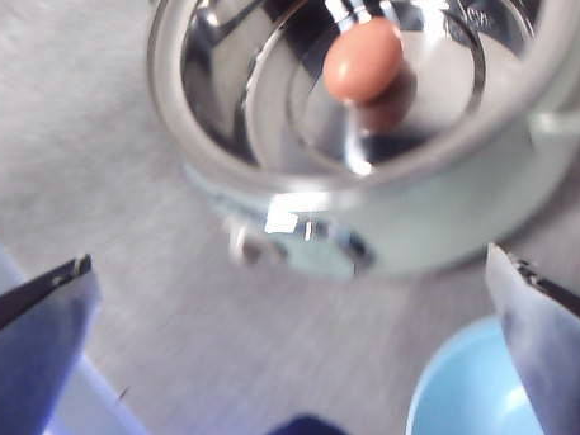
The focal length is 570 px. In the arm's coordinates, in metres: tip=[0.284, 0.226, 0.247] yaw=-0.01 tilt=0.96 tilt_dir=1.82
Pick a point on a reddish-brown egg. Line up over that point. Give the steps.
Reddish-brown egg: pixel (363, 61)
Going straight down, the gripper lands at: (421, 395)
Offset right in the image ≈ -0.008 m
Offset up in the image ≈ 0.180 m
Image right, in the arm's axes = (cos(yaw), sin(yaw)) = (cos(-0.01), sin(-0.01)) = (1.000, -0.010)
Image up, in the arm's axes = (-sin(yaw), cos(yaw)) = (0.010, 1.000)
Move = offset right · image right + offset up · image up = -0.008 · (1.000, -0.010) + 0.180 · (0.010, 1.000) = (-0.006, 0.180) m
Target = tip + move = (0.284, 0.226) + (-0.006, 0.180) = (0.278, 0.406) m
Distance to move = √((-0.006)² + 0.180²) = 0.180 m
Lined up before moving (within 0.02 m)? 0.180 ≥ 0.02, so no
